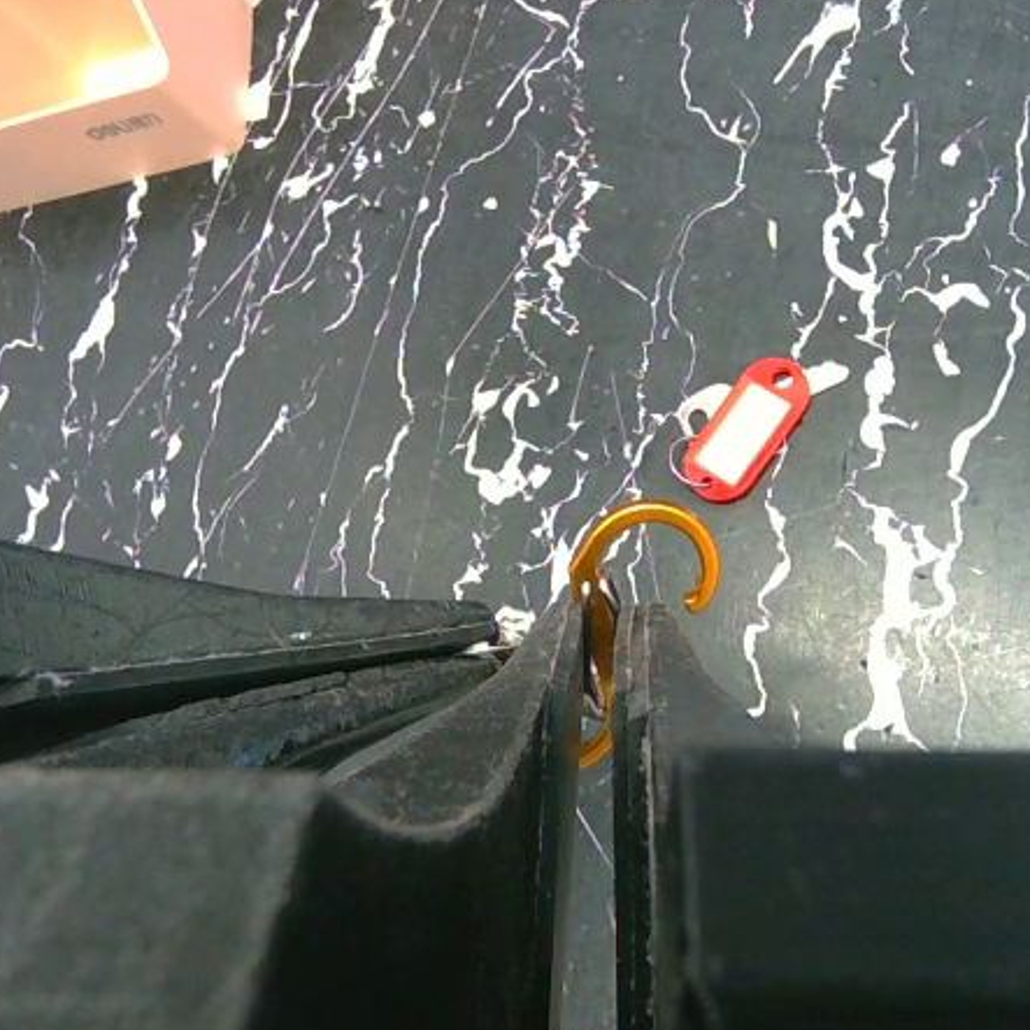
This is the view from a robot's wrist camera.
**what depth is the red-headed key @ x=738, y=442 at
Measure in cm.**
27.4

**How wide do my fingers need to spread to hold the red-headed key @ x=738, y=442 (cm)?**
2.1

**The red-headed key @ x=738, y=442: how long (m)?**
0.049

